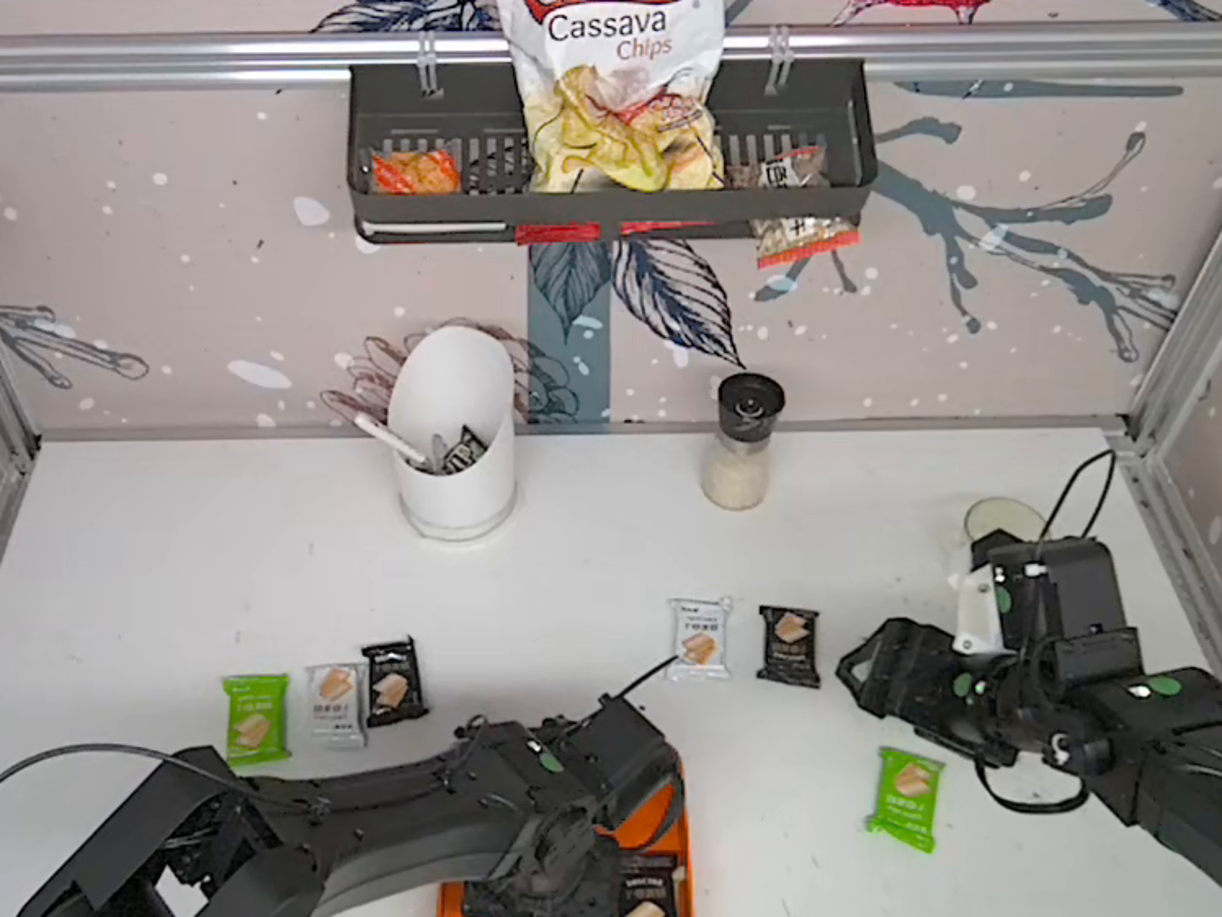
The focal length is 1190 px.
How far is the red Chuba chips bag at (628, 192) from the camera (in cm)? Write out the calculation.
Opposite edges: (531, 192), (724, 192)
Real span: about 14.6 cm
Apparent span = 724 - 531 = 193 px
Distance = focal length * real span / apparent span = 1190 * 14.6 / 193 = 90.0 cm
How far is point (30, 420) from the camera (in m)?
1.248
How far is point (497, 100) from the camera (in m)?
0.913
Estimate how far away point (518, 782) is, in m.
0.648
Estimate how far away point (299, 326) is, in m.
1.175
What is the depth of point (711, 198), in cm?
91.0
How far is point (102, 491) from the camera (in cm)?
121.5
